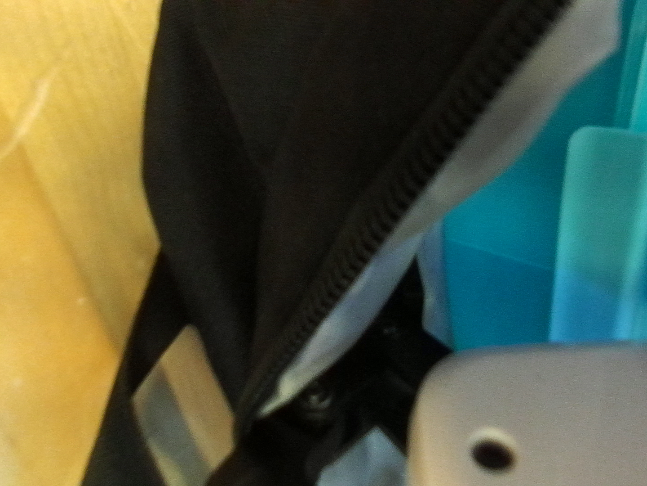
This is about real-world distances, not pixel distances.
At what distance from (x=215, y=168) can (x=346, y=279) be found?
0.180ft

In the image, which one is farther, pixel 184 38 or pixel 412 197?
pixel 184 38

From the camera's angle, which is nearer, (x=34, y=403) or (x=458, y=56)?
(x=458, y=56)

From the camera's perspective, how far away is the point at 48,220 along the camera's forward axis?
113 millimetres

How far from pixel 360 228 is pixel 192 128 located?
0.204ft

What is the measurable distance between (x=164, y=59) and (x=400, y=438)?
0.346 feet

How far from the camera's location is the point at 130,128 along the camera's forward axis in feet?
0.40

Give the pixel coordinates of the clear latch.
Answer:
[608, 207]

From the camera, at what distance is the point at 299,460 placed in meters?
0.09

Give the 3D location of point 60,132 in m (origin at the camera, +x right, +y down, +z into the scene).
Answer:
(-0.059, -0.025, 0.111)

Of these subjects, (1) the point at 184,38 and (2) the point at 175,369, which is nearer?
(1) the point at 184,38

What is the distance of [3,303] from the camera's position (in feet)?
0.36

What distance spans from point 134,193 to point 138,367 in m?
0.05

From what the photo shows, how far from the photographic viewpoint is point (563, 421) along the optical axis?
6.5 centimetres

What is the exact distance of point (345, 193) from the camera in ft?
0.26

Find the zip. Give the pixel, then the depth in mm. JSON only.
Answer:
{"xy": [384, 207], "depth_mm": 72}

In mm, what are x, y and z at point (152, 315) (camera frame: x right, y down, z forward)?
(-47, 20, 134)

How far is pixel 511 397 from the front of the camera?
0.226 feet

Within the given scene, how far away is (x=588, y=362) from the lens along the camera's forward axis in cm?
7.3
